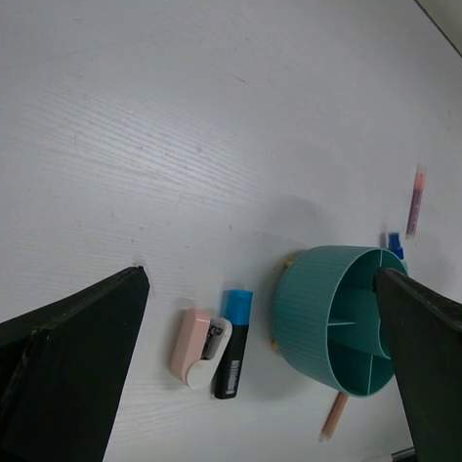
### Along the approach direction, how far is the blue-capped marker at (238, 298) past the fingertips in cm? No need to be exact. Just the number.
10

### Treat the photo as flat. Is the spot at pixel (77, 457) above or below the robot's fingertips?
below

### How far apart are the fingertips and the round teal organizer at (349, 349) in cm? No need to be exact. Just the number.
28

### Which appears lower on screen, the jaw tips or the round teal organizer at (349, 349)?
the round teal organizer at (349, 349)

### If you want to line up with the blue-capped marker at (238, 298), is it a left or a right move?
left

